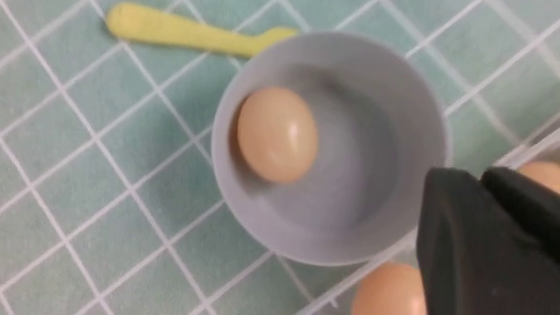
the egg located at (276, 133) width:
5 cm
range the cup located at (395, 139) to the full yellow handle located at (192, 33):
15 cm
